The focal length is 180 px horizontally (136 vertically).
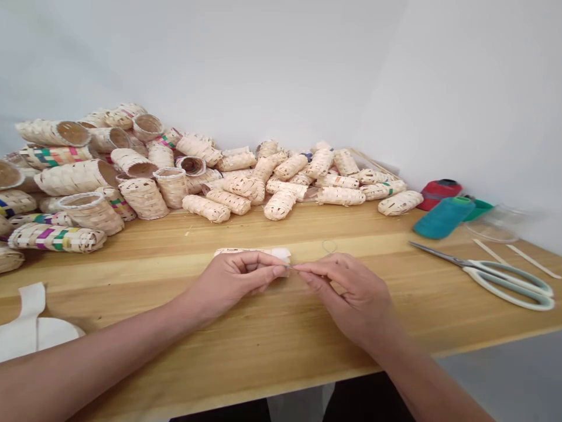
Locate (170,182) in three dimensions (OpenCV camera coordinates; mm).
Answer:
(-238, -81, 371)

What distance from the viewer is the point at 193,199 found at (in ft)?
1.285

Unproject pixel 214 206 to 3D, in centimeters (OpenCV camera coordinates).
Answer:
(-14.2, -1.4, 37.4)

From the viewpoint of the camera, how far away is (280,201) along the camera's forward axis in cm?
41.7

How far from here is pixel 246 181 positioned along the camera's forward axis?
1.272ft

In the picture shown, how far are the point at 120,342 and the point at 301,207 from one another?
42.6cm

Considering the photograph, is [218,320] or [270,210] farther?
[270,210]

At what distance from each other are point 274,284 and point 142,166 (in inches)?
17.77

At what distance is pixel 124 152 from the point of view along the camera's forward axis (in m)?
0.356

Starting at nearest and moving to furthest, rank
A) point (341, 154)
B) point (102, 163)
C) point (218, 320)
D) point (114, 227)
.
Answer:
point (218, 320)
point (114, 227)
point (102, 163)
point (341, 154)

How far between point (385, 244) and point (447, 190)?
0.792ft

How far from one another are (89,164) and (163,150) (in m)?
0.164

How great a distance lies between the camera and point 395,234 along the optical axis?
41.1 centimetres

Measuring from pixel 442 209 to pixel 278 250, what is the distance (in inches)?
12.56

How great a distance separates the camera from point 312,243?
36.1cm

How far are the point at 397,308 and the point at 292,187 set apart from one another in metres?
0.354

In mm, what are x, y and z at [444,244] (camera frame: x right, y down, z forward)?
(319, 87, 410)

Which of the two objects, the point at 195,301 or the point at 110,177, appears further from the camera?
the point at 110,177

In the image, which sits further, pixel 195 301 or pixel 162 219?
pixel 162 219

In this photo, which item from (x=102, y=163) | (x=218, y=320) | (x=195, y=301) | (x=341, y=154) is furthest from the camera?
(x=341, y=154)

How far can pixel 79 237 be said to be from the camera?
0.870 ft

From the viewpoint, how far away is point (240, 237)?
14.01 inches

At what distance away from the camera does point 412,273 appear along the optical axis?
1.055 ft
